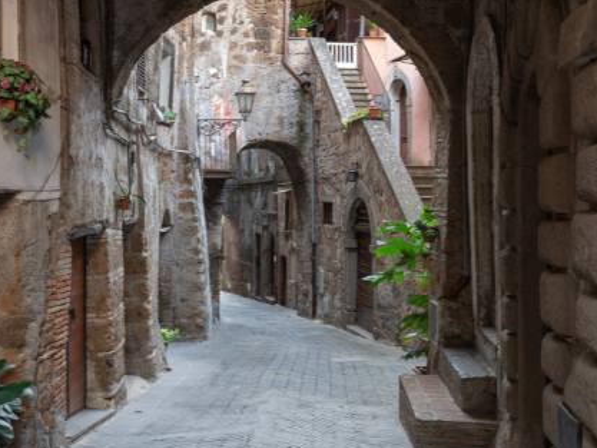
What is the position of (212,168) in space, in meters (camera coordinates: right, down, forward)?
(-2.28, -1.48, 24.28)

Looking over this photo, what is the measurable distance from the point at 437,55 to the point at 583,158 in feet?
20.2

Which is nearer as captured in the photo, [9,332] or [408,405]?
[9,332]

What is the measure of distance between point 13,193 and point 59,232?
112 centimetres

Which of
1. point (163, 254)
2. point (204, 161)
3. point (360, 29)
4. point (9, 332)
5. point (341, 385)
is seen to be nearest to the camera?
point (9, 332)

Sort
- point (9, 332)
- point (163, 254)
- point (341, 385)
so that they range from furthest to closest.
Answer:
point (163, 254) → point (341, 385) → point (9, 332)

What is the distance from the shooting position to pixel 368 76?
2699cm

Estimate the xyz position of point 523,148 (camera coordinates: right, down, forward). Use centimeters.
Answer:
(155, -52, 641)

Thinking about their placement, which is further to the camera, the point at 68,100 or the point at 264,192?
the point at 264,192

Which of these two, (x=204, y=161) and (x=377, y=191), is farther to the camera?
(x=204, y=161)

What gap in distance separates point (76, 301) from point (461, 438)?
4332 millimetres

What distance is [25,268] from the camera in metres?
7.14

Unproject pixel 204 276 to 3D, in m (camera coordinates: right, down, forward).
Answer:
(-1.86, 1.04, 17.94)

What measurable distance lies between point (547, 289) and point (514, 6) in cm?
245

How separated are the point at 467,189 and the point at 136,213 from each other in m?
4.64

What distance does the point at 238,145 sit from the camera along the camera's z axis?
24.0 m

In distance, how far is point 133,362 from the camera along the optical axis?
12444mm

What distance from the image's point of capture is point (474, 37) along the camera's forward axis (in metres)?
9.83

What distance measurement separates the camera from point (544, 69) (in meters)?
5.37

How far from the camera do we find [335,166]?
2134cm

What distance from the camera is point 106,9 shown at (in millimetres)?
10186

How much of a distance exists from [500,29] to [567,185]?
2740 mm

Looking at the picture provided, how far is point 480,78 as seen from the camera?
31.1ft
